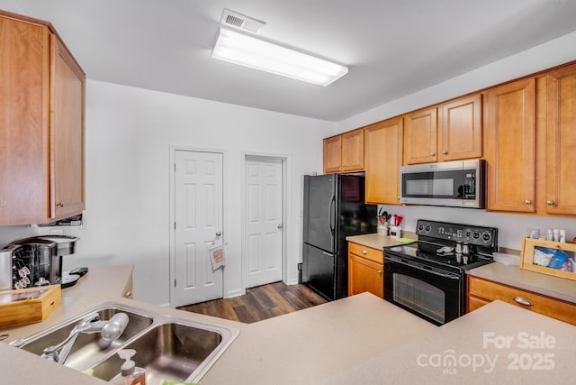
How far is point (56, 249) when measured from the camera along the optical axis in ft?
5.09

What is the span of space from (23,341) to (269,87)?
8.48 feet

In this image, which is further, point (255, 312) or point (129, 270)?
point (255, 312)

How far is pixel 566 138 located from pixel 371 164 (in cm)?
162

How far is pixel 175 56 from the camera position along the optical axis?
6.93 feet

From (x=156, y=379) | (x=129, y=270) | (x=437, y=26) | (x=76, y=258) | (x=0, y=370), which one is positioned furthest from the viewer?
(x=76, y=258)

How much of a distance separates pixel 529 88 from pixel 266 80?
211 centimetres

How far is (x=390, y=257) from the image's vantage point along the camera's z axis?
242 cm

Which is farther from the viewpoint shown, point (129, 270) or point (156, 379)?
point (129, 270)

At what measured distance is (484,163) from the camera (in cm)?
200

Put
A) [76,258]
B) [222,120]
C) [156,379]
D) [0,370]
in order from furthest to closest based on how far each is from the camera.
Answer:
[222,120] > [76,258] > [156,379] > [0,370]

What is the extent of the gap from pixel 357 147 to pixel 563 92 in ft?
6.04

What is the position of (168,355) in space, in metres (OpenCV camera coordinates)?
(-0.54, 0.74, 1.14)

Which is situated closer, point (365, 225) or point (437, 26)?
point (437, 26)

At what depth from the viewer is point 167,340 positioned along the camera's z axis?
1.15 m

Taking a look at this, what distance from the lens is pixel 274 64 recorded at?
2.08m

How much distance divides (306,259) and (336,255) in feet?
2.37

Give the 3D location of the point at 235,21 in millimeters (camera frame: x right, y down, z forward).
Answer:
(-345, -1122, 1645)

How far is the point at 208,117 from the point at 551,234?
343cm

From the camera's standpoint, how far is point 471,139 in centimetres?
209

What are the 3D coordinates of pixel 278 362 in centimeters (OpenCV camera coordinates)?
(-3, 57, 84)

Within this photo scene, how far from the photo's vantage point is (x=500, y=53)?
6.75 ft

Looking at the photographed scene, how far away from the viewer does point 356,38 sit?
72.4 inches
